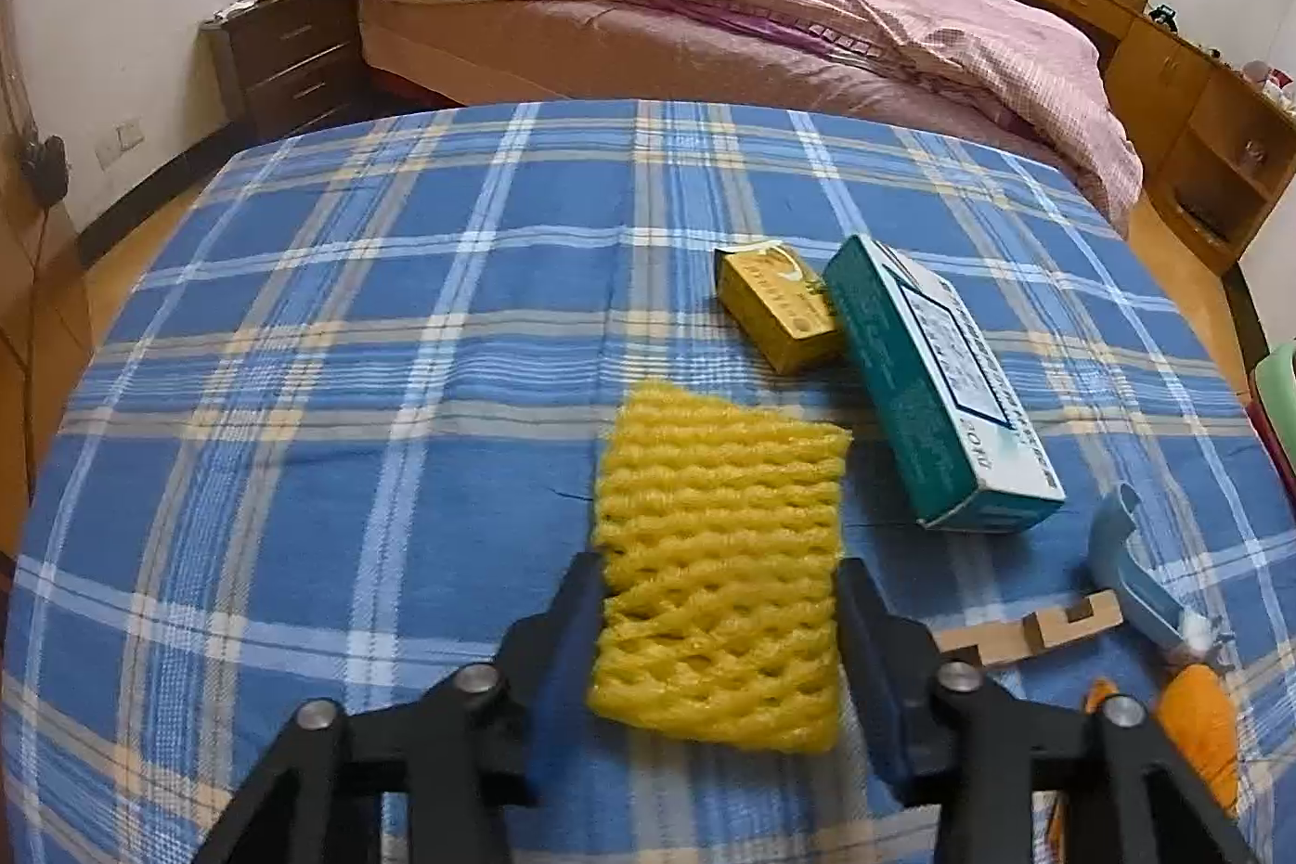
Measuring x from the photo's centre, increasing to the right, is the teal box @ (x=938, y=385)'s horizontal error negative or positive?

positive

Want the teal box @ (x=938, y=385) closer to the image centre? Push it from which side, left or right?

right

